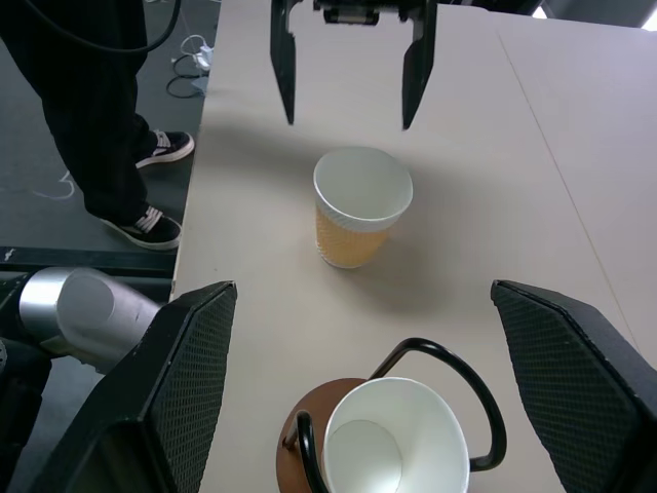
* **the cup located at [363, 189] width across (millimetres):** 64
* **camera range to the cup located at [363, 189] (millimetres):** 329
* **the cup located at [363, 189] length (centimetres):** 9.5
